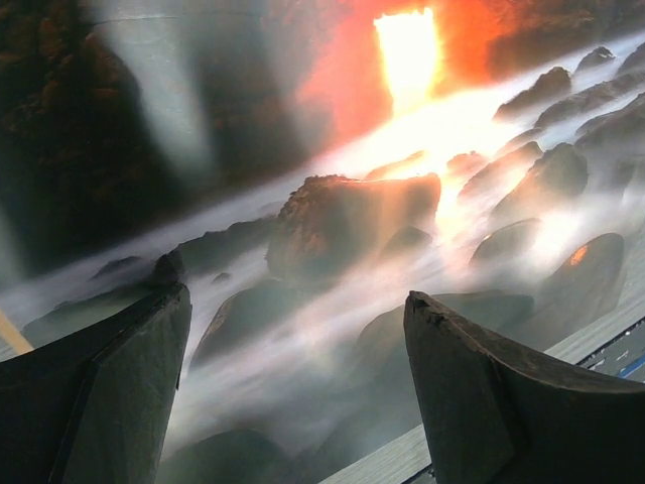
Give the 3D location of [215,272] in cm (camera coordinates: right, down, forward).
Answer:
(-3.8, 1.1, 15.3)

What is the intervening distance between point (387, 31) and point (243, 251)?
8.7 centimetres

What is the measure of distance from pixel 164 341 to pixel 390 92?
0.356ft

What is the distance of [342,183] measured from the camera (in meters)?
0.159

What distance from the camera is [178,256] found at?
143 mm

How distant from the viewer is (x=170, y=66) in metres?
0.116

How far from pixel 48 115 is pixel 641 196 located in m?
0.294

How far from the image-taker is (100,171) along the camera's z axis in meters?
0.120

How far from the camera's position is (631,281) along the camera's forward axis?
1.035 feet

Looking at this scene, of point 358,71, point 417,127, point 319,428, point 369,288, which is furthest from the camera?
point 319,428

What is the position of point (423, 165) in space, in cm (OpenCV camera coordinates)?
(3.9, -3.0, 17.2)

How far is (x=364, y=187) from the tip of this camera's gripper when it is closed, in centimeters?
4.9

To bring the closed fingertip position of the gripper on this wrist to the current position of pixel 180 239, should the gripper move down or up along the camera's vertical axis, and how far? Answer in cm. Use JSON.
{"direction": "up", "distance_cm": 2.0}

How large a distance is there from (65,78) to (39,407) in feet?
0.270

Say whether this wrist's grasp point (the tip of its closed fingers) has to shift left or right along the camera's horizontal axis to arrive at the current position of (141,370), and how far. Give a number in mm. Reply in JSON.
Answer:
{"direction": "left", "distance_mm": 34}

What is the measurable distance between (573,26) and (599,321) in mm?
231

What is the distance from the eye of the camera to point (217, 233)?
5.74 inches

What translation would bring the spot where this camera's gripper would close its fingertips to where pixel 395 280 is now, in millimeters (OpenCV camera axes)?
(42, -1, 48)

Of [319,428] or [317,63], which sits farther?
[319,428]

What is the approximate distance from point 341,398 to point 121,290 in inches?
5.06

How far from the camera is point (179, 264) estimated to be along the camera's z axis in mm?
145

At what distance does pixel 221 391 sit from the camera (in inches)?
7.14

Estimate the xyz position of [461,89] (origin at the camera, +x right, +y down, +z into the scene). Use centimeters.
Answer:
(5.1, -5.6, 16.3)

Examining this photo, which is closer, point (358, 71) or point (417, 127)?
point (358, 71)

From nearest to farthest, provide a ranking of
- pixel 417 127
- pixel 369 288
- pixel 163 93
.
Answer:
pixel 163 93 → pixel 417 127 → pixel 369 288

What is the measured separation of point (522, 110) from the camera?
18.2cm

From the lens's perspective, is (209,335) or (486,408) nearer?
(486,408)
